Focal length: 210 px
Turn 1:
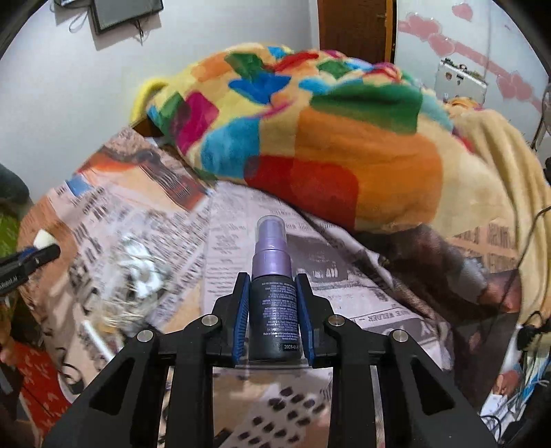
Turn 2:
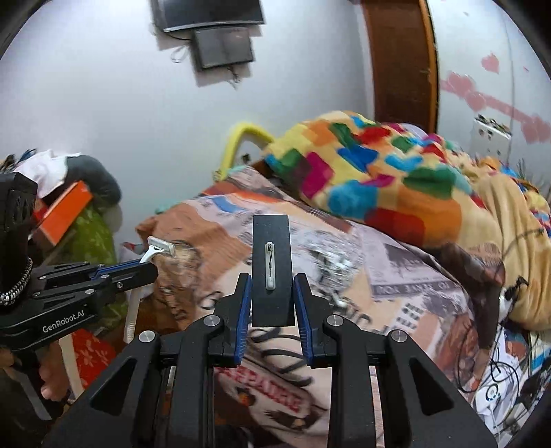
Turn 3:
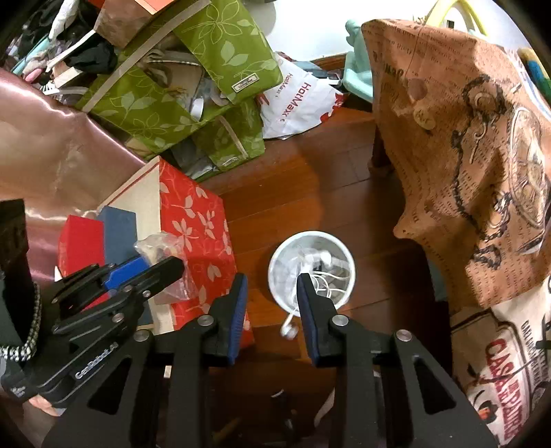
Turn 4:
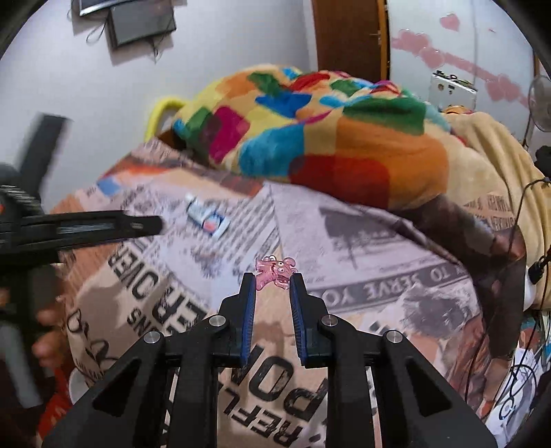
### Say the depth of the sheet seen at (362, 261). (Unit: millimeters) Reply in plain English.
Relative to the camera, the sheet seen at (362, 261) sits at a depth of 207 millimeters.

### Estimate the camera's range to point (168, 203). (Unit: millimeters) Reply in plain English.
Point (168, 203) sits 324 millimeters from the camera.

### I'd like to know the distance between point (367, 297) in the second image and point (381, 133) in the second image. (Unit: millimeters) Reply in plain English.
The distance from point (367, 297) in the second image to point (381, 133) in the second image is 738 millimeters.

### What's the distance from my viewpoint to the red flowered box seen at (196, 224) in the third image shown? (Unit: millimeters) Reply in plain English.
The depth of the red flowered box seen at (196, 224) in the third image shown is 543 millimeters.

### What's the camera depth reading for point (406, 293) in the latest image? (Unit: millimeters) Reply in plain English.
From the look of it, point (406, 293) in the latest image is 174 millimeters from the camera.

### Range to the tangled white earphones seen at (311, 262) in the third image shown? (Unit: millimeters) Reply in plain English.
The estimated depth of the tangled white earphones seen at (311, 262) in the third image shown from the camera is 595 millimeters.

